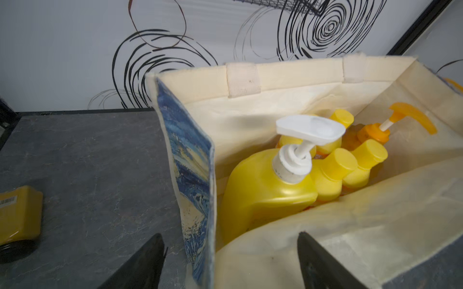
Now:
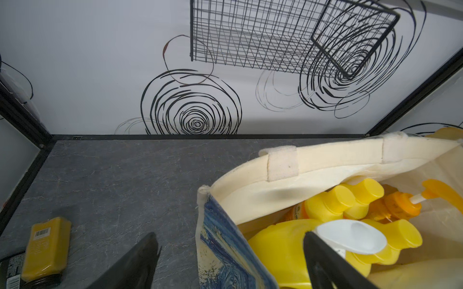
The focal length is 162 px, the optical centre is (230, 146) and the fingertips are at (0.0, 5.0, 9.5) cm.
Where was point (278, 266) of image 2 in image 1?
[249, 189]
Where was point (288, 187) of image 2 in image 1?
[253, 111]
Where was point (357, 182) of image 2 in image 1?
[329, 115]
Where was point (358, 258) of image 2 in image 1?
[325, 173]
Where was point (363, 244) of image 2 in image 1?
[322, 132]
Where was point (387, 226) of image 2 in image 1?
[356, 149]
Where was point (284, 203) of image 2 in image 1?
[253, 133]
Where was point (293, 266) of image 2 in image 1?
[264, 187]
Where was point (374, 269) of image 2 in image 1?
[345, 191]
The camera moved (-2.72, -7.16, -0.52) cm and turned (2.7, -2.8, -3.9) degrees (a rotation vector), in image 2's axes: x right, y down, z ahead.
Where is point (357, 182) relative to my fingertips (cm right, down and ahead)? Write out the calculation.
Match in image 1: (329, 115)
Lens distortion: small, but non-square pixels can throw off triangulation
Depth by eye ≈ 23.0 cm
Right of the camera ≈ 18.2 cm
Down from the camera ≈ 4.8 cm
From the fingertips = (right, down, depth) - fingertips = (18.2, 4.8, 23.0) - (0.0, 5.0, 9.5) = (18.2, -0.2, 13.5) cm
Would the fingertips close on that exact spot? no
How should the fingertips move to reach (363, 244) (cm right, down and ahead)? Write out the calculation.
Match in image 1: (322, 132)
Lens distortion: small
With the camera's turn undone = (322, 132) rotated by (-2.7, 2.8, 3.9) degrees = (333, 146)
Parallax in y = 146 - 244 = -98 px
Pixels from centre = 146 - 146 = 0 px
Depth = (focal length * move down - pixels from centre * move ahead) / parallax = (162 * (-7.16) - 0 * (-0.52)) / (-98) = (-1159.92 - 0) / (-98) = -1159.92 / (-98) = 11.8 cm
Right of the camera ≈ 9.8 cm
Down from the camera ≈ 6.7 cm
From the fingertips = (right, down, depth) - fingertips = (9.8, 6.7, 11.8) - (0.0, 5.0, 9.5) = (9.8, 1.7, 2.3) cm
Would the fingertips close on that exact spot? no
